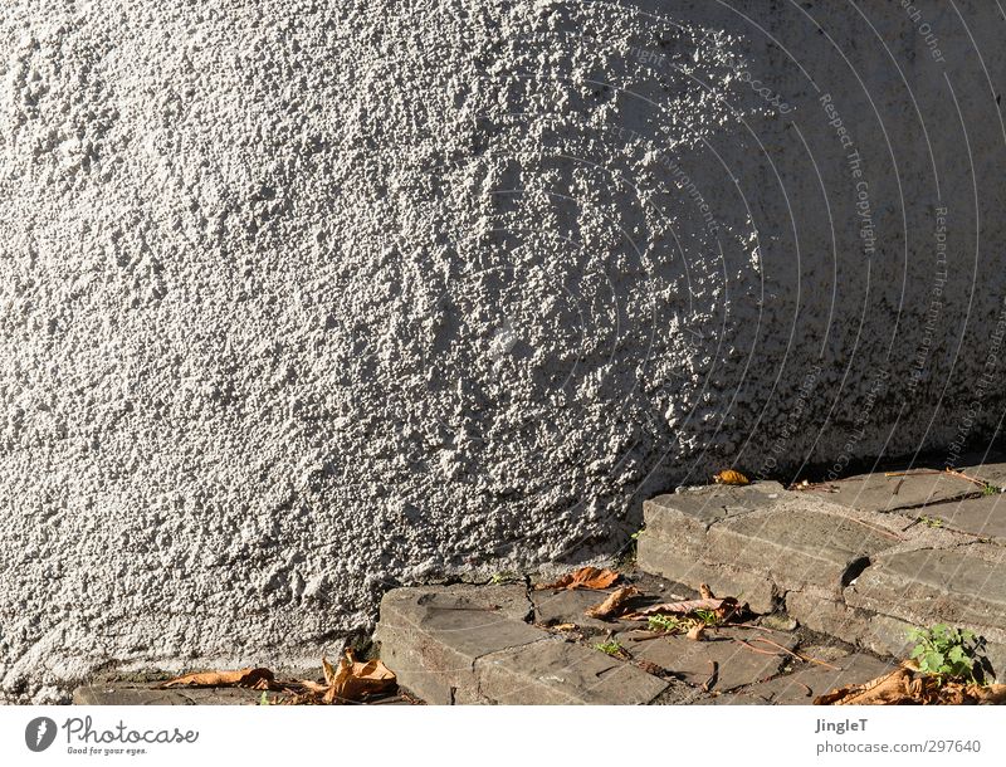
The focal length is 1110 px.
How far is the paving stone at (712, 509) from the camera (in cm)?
303.3
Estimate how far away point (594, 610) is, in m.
2.863
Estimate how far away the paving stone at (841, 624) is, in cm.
257.4
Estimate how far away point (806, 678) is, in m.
2.393
